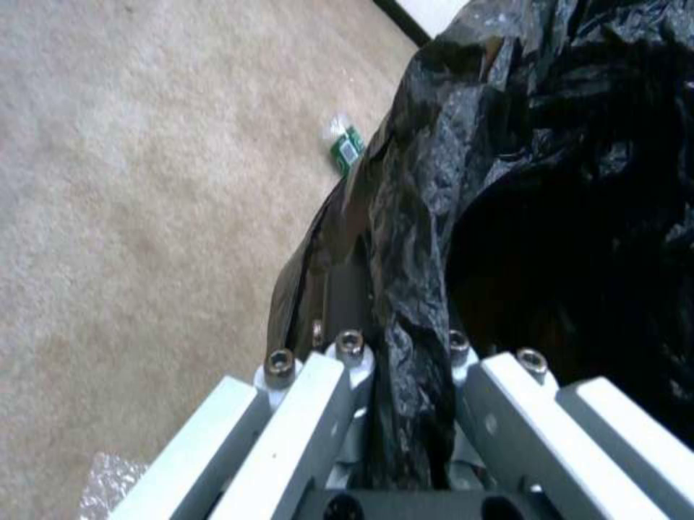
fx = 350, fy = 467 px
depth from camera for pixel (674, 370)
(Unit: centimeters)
~19.6 cm
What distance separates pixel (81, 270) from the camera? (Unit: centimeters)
~36.4 cm
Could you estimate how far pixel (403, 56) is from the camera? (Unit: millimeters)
~1194 mm
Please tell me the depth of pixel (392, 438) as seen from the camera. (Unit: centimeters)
~8.6 cm
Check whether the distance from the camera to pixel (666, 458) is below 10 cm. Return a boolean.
True
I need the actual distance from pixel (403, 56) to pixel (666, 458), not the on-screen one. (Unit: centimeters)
~125.9 cm
